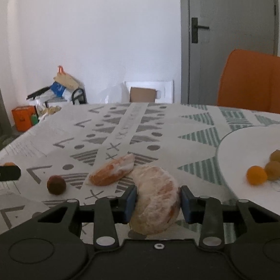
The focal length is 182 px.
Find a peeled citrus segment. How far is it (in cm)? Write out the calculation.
Location: (113, 172)
Endpoints: (106, 161), (118, 180)
Size in the image = sqrt((118 - 106)^2 + (180 - 161)^2) = 22 px
Actual size: about 2.9 cm
Depth = focal length * actual size / size in the image = 182 * 2.9 / 22 = 24.0 cm
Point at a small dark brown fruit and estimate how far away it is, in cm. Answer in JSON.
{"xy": [56, 184], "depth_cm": 20.0}
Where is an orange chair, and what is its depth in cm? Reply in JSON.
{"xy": [268, 84], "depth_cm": 61.7}
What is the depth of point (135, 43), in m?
1.47
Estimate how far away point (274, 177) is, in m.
0.20
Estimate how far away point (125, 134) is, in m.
0.33
